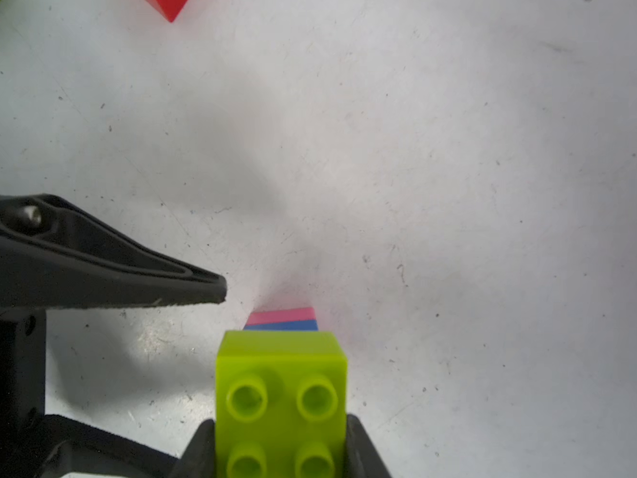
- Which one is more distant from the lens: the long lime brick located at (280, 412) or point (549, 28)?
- point (549, 28)
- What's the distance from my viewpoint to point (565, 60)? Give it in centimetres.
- 16.3 cm
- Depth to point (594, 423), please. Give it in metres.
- 0.171 m
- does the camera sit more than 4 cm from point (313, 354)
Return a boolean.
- true
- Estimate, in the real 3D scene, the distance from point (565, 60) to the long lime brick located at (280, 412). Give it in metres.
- 0.184 m
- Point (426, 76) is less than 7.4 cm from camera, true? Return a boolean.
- false
